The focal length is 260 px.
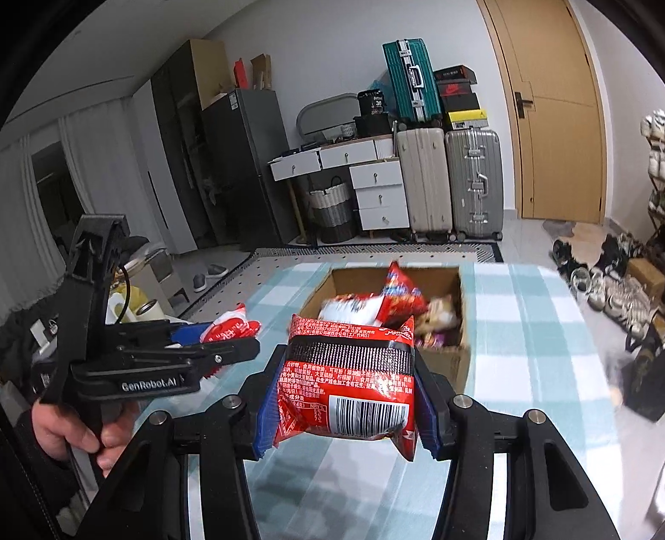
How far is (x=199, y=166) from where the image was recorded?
2.555 metres

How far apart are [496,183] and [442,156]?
427mm

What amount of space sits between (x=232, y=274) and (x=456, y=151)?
7.133 ft

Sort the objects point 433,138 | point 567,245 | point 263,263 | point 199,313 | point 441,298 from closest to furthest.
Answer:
point 441,298 → point 567,245 → point 433,138 → point 199,313 → point 263,263

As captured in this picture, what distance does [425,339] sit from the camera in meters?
0.317

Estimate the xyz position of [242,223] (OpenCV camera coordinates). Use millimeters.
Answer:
(-963, -507, 2653)

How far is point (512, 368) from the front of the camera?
0.292 metres

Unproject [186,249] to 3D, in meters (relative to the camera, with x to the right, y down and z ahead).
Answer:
(-2.076, -0.313, 3.316)

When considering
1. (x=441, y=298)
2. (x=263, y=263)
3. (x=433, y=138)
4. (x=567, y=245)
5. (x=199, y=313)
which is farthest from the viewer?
(x=263, y=263)

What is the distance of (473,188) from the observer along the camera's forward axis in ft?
5.203

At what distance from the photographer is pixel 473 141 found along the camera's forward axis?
4.676ft

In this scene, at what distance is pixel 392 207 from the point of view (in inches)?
77.98

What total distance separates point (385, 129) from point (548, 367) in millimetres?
1898

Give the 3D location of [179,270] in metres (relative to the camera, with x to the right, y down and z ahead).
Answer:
(-1.968, -0.030, 2.969)

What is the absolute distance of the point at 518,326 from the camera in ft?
1.162

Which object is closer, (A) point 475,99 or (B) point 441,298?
(B) point 441,298

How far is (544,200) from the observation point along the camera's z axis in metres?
1.784

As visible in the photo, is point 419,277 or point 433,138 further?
point 433,138

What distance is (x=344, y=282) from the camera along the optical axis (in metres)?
0.448

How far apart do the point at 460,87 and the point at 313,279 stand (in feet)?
6.013

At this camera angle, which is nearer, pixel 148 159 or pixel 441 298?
pixel 441 298

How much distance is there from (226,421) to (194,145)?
125.31 inches

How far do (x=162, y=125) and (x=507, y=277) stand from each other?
3710 mm
